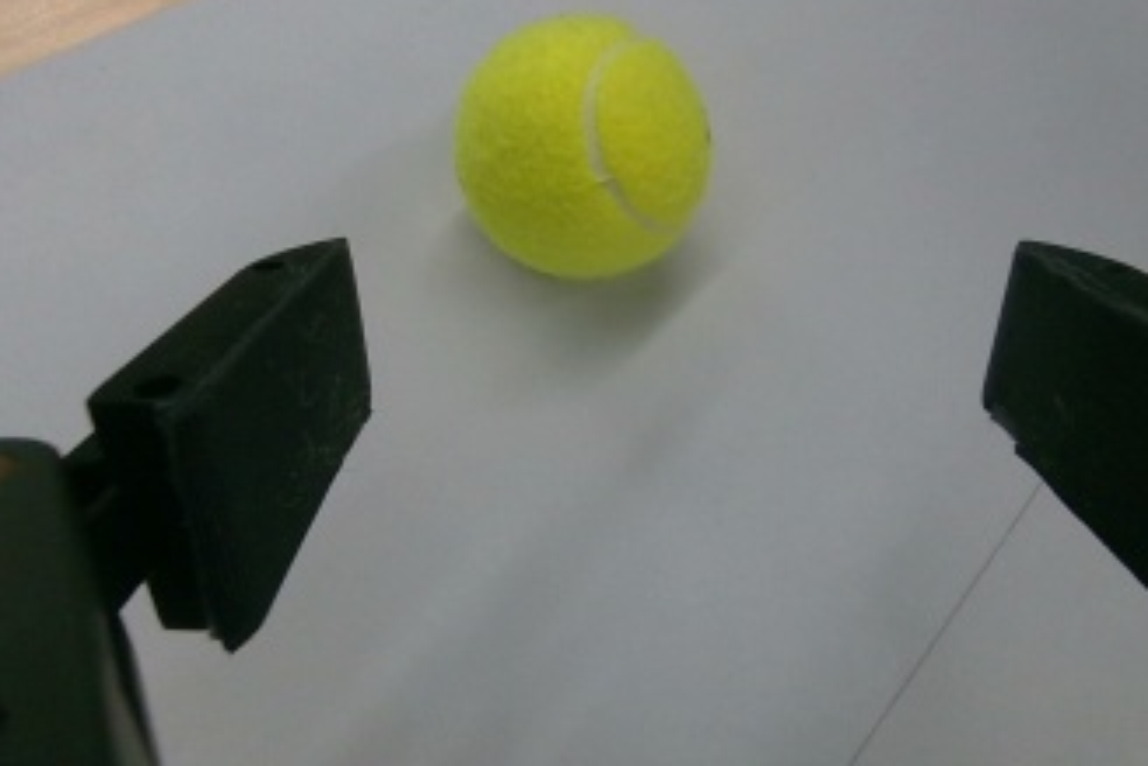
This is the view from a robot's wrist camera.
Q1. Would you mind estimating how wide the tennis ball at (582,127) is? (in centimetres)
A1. Probably around 6.1 centimetres.

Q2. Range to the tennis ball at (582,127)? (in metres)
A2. It's about 0.168 metres away.

